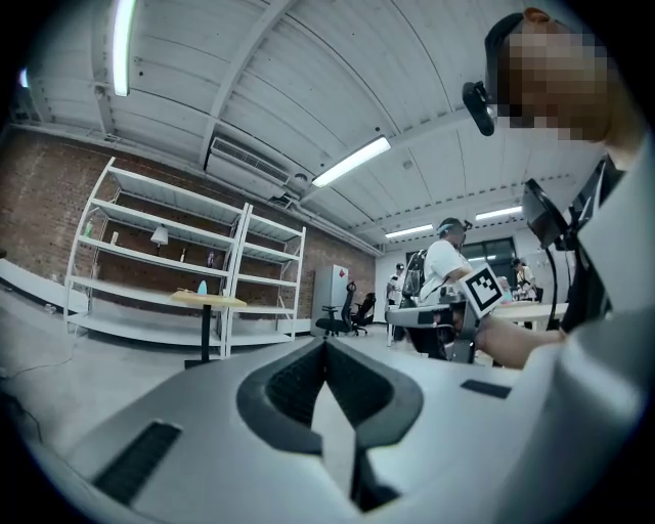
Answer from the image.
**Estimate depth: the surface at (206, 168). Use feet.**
6.4 feet

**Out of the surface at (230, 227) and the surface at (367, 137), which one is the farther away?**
The surface at (230, 227)

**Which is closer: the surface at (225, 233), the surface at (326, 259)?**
The surface at (225, 233)

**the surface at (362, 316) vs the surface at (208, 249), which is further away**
The surface at (362, 316)

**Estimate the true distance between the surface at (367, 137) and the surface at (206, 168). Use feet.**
8.4 feet

